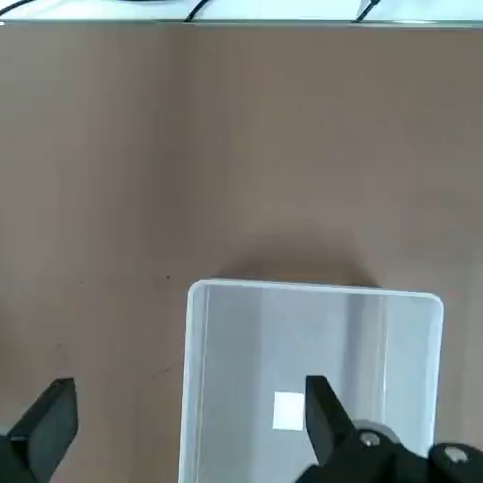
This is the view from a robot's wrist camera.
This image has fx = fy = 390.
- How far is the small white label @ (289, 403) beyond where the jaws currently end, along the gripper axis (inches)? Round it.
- around 11 in
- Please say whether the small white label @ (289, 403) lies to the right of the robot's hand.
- yes
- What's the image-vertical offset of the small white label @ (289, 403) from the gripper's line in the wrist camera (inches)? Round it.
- down 7 in
